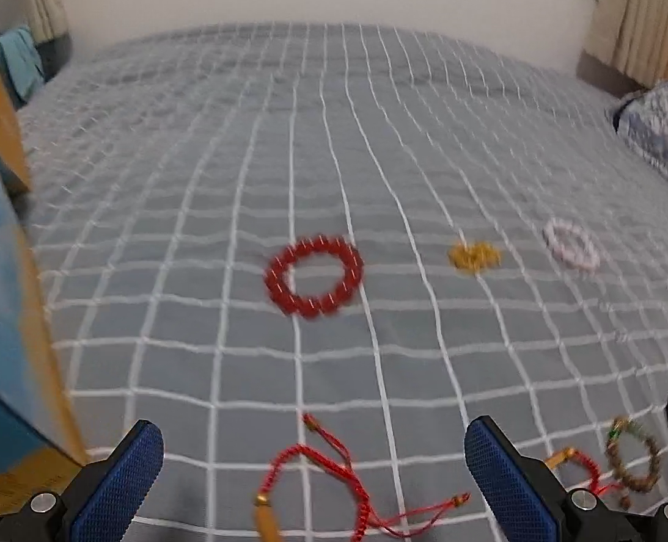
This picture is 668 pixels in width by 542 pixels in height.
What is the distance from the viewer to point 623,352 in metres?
0.244

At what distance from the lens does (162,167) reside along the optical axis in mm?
386

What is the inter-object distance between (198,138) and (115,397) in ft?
1.251

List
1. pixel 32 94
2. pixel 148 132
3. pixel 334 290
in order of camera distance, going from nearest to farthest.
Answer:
pixel 334 290 < pixel 148 132 < pixel 32 94

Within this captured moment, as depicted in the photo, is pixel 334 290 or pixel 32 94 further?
pixel 32 94

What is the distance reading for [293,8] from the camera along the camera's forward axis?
3.000ft

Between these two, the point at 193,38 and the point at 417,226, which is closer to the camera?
the point at 417,226

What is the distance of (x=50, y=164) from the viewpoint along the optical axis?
0.419m

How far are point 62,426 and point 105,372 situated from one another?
0.052 m

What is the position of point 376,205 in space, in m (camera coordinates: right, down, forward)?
(0.039, -0.060, 0.342)

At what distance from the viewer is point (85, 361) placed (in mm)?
196

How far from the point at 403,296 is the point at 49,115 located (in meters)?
0.834

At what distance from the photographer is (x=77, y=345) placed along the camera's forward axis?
0.668 feet

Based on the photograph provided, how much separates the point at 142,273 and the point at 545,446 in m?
0.299

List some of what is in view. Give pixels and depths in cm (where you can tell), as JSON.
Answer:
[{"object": "red cord bracelet", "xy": [308, 506]}, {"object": "bed", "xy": [376, 135], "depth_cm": 50.1}]

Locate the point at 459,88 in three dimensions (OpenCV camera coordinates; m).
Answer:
(0.297, -0.439, 0.781)

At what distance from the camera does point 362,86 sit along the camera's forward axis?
0.698 m

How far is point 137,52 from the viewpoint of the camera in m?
0.815
